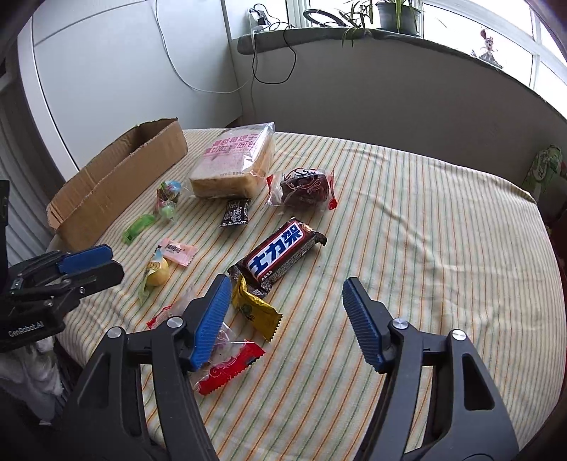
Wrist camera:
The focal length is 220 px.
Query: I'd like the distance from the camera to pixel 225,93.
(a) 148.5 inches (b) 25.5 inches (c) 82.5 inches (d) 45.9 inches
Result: b
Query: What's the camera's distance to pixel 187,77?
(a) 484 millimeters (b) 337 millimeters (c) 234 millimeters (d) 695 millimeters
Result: a
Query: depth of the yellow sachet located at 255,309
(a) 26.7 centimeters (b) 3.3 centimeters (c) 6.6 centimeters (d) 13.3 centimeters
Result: d
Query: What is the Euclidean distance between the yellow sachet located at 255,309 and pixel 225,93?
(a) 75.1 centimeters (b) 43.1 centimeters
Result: a
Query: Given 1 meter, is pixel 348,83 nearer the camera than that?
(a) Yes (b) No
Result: a
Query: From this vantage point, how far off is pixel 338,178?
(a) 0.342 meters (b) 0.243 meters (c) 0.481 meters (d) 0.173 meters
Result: b
